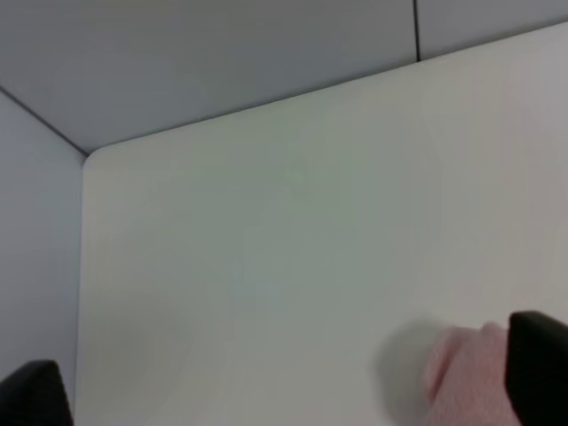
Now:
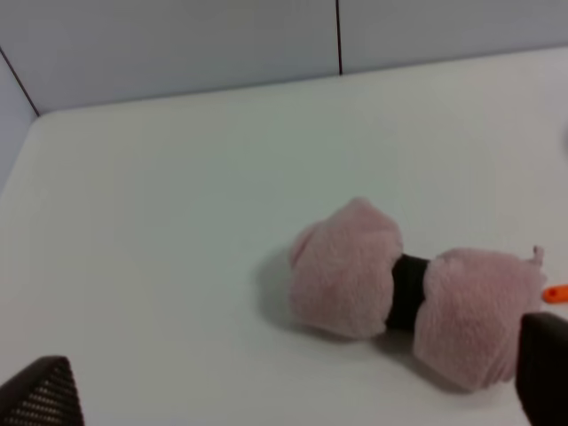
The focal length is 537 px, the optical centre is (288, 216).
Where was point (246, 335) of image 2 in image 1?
out of view
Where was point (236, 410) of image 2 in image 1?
out of view
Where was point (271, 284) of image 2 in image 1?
[391, 395]
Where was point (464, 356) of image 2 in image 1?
out of view
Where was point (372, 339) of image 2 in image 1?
out of view
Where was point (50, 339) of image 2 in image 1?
out of view
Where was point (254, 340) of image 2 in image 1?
out of view
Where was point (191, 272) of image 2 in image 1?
[303, 378]
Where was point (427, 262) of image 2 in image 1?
out of view
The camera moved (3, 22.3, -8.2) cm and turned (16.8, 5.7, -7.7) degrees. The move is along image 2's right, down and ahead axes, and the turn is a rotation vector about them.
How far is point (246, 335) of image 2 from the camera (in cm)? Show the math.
Match in image 1: out of view, so can't triangulate
Depth by eye ≈ 44.4 cm
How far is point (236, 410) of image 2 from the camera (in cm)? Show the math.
Match in image 1: out of view, so can't triangulate
Depth by eye ≈ 39.9 cm
